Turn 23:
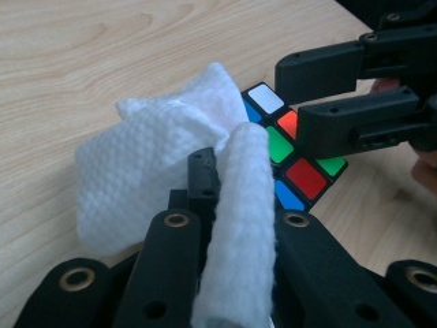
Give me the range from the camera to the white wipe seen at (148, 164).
0.095 m
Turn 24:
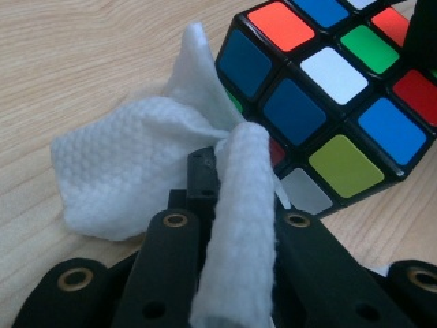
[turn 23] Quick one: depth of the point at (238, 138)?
0.083 m
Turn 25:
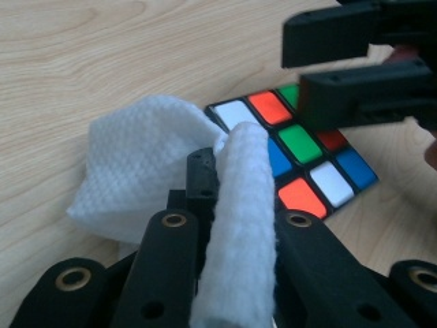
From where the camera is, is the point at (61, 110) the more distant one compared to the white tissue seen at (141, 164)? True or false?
True
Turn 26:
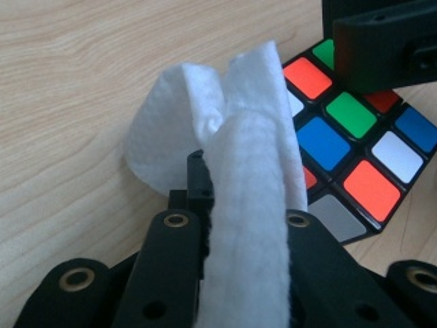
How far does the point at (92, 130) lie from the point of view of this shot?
0.131 m
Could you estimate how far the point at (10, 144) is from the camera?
0.117 m
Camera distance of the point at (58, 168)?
0.118 m
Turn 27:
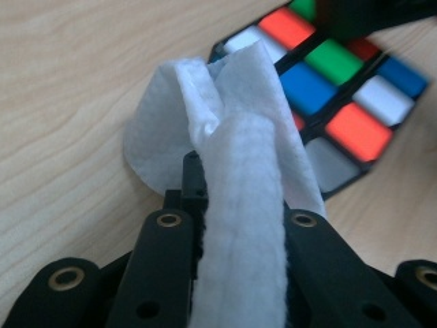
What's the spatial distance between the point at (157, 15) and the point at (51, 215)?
0.127 m
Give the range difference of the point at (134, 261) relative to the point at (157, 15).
-0.111 m
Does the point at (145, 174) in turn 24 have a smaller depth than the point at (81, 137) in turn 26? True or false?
True
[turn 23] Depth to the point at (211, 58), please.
0.232 m
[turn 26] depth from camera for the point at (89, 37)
0.155 m
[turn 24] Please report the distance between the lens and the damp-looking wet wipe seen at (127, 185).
0.088 m
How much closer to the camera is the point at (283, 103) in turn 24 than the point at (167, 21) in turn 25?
0.141 m
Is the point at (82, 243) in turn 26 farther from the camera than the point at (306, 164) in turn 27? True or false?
True
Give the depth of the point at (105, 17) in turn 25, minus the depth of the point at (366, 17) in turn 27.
0.109 m
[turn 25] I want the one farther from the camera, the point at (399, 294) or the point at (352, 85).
The point at (352, 85)
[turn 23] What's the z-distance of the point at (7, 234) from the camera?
0.117 m
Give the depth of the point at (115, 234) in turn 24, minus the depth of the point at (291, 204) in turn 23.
-0.023 m
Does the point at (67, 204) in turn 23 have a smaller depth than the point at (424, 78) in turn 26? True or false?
False
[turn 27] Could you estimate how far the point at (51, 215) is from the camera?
0.103 m
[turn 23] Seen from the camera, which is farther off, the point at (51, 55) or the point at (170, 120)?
The point at (51, 55)
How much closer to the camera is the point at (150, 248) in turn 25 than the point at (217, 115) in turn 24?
0.028 m
